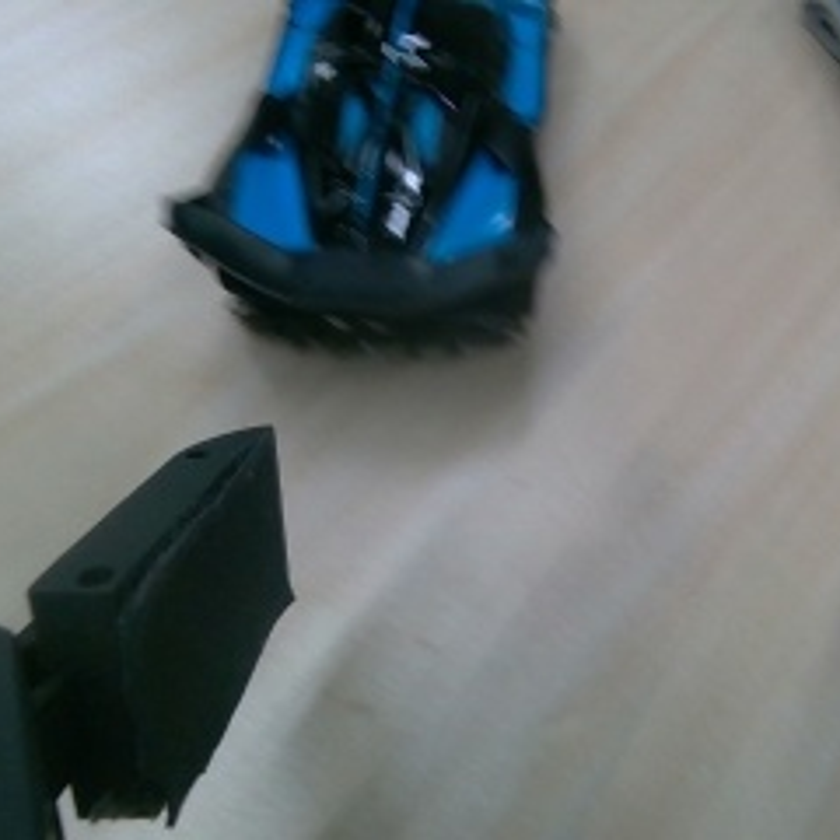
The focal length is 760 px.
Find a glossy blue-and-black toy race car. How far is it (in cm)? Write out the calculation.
Pixel: (365, 225)
Opposite edges: (222, 171), (537, 171)
Size in pixels = 537 - 222 = 315 px
Real size ~ 6.3 cm
Distance from the camera = focal length * real size / size in pixels = 760 * 6.3 / 315 = 15.2 cm
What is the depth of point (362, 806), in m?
0.115
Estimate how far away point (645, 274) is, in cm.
17.3
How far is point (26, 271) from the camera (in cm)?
16.5
